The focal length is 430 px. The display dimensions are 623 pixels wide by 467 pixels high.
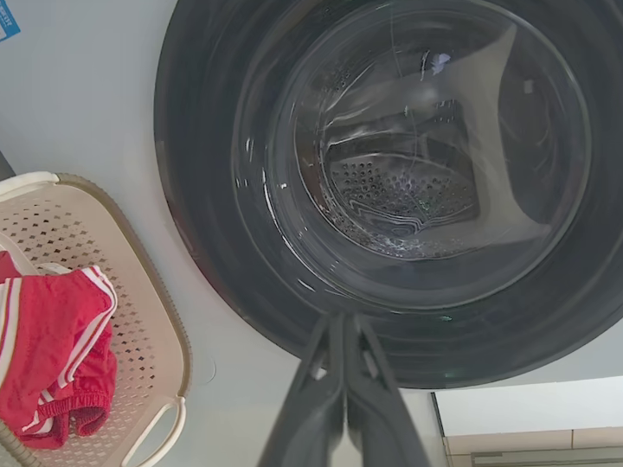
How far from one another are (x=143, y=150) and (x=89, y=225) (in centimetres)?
10.3

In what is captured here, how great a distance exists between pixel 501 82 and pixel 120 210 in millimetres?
385

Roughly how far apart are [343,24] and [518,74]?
0.149m

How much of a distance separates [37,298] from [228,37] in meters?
0.274

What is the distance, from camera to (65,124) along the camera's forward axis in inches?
16.28

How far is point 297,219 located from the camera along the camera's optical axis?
0.442m

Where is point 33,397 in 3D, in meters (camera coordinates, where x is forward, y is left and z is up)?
(0.367, 0.239, -0.141)

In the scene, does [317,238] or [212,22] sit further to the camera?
[317,238]

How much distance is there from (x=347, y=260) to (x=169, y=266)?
0.199 metres

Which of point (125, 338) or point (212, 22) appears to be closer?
point (212, 22)

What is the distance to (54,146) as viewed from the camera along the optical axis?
428mm

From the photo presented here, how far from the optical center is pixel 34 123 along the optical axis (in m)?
0.419

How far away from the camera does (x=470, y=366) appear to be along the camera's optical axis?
1.296ft

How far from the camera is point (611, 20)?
0.281m

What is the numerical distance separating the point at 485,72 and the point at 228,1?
21.1cm

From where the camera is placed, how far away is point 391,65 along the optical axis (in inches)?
14.42

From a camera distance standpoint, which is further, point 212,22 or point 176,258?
point 176,258

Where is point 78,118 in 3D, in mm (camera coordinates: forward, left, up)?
(408, 217, 107)

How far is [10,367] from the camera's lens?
0.357 m

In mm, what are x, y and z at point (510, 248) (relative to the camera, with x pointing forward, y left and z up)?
(408, -196, -16)

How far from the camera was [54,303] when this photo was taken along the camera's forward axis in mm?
383
